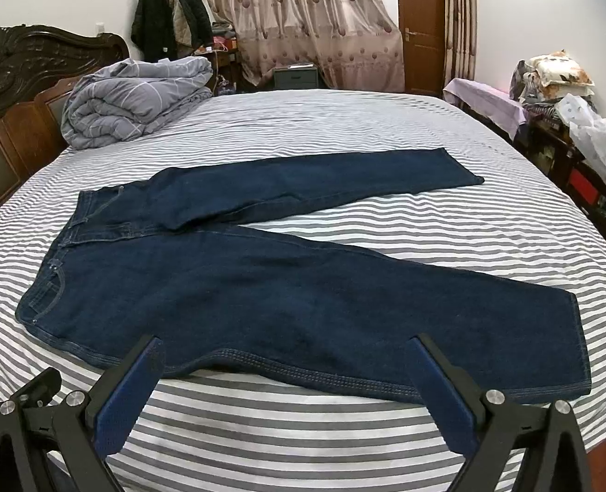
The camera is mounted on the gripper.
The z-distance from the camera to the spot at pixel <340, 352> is 27.5 cm.
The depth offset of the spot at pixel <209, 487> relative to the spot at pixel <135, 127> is -71.7 cm.
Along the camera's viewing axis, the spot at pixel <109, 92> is 79.3 cm out.
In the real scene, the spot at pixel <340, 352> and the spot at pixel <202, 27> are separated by 257.6 cm, point to point.
